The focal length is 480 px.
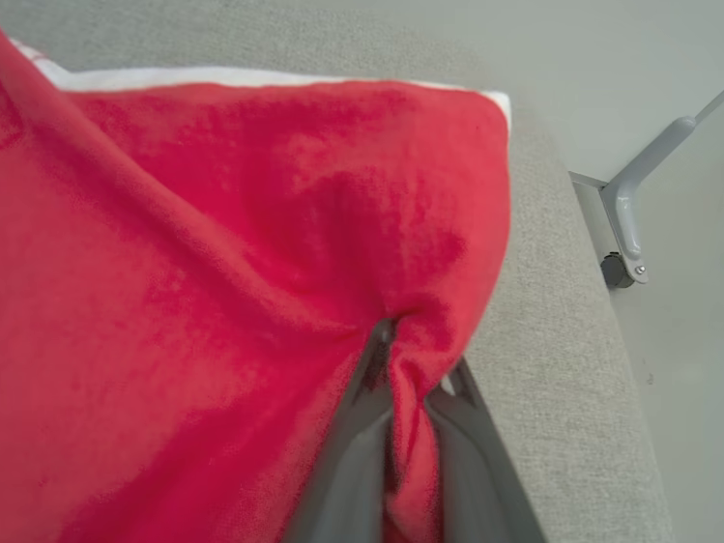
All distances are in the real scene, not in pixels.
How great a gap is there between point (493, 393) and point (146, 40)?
0.695ft

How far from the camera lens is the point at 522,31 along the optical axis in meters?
0.600

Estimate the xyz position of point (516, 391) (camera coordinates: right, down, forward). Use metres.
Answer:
(0.065, 0.051, 0.194)

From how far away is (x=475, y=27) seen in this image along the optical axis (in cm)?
59.5

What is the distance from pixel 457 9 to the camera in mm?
577

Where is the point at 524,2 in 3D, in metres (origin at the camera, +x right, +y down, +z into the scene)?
(0.196, -0.324, 0.570)

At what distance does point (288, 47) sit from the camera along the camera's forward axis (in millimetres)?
256

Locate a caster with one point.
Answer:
[617, 271]

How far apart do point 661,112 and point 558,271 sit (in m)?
0.635

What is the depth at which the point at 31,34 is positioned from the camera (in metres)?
0.192

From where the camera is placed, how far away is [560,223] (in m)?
0.272

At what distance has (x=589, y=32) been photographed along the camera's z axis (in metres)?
0.603

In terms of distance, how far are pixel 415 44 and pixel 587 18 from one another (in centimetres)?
39.5

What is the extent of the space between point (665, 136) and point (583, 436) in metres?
0.734

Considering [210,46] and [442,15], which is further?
[442,15]

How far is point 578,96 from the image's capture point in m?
0.681
